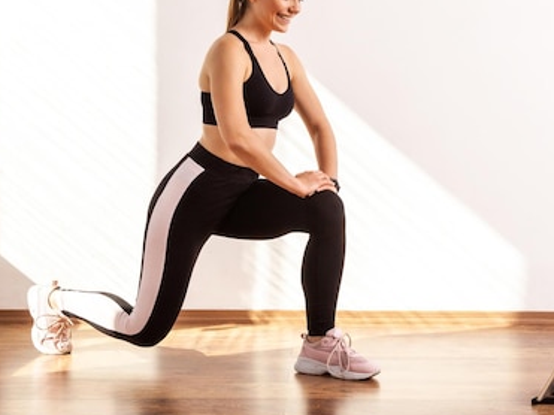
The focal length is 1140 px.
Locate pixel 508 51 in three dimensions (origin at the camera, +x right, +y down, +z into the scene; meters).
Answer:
(0.78, -0.52, 3.78)

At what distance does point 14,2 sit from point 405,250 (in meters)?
1.55

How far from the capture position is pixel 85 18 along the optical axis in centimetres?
382

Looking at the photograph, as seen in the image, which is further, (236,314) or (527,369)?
(236,314)

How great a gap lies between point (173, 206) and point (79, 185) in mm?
952

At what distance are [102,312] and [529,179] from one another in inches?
60.1

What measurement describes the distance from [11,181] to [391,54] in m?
1.36

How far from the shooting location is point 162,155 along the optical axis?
12.6 feet

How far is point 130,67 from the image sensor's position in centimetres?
382

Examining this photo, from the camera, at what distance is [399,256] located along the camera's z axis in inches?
152

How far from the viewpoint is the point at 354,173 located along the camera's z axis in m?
3.83

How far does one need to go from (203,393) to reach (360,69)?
1404 mm

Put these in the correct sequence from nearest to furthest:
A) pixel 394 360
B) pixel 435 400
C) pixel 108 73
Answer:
pixel 435 400 < pixel 394 360 < pixel 108 73

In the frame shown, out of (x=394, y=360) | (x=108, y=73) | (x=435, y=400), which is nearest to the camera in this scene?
(x=435, y=400)

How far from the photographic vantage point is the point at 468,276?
151 inches

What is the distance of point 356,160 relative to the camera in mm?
3830

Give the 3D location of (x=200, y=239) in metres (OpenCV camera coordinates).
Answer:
(-0.20, 0.09, 3.05)

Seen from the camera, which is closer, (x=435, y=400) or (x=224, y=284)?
(x=435, y=400)

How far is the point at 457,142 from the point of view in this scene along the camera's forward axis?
3.82 meters

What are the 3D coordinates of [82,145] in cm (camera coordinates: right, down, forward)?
(-65, -21, 386)

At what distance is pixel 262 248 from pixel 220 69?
1.09 meters

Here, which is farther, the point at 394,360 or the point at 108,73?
the point at 108,73

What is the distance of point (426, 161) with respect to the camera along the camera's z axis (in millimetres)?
3825
